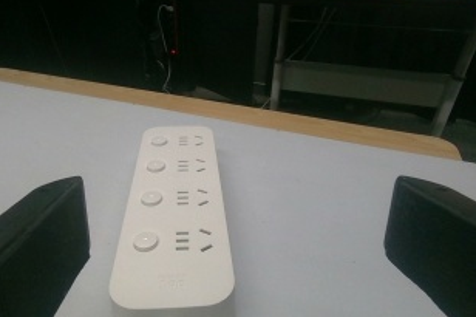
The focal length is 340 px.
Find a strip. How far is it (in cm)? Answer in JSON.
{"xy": [175, 231], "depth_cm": 21.3}
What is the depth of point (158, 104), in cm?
51.2
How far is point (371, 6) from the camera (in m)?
1.002
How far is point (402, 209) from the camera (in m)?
0.086
